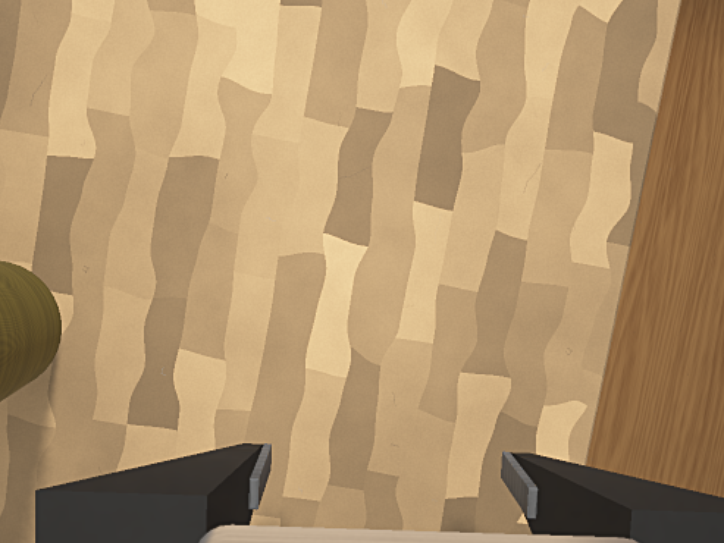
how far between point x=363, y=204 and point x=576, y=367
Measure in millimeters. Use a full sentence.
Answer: In the real scene, point x=363, y=204 and point x=576, y=367 are separated by 120 millimeters, point to point.
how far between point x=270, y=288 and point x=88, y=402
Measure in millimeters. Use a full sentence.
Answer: In the real scene, point x=270, y=288 and point x=88, y=402 are separated by 96 millimeters, point to point.
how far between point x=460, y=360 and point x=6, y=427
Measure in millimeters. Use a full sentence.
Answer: In the real scene, point x=460, y=360 and point x=6, y=427 are separated by 205 millimeters, point to point.
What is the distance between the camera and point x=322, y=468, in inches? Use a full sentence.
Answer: From the lens, point x=322, y=468 is about 8.5 inches away.
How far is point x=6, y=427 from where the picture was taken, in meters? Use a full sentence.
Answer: The z-distance from the camera to point x=6, y=427 is 0.210 meters.
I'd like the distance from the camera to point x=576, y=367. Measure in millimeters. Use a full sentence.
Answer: In this image, the depth of point x=576, y=367 is roughly 218 millimeters.
